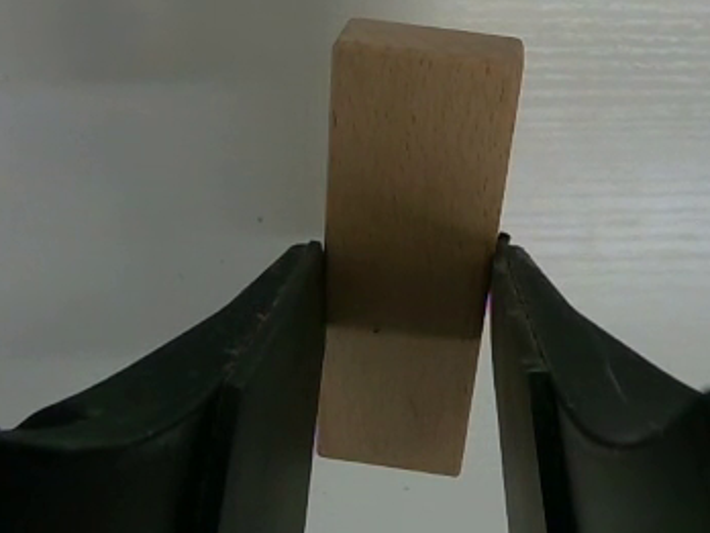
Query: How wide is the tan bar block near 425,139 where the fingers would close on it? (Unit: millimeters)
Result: Roughly 29 mm.
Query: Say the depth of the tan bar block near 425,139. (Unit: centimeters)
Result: Roughly 12.9 cm.
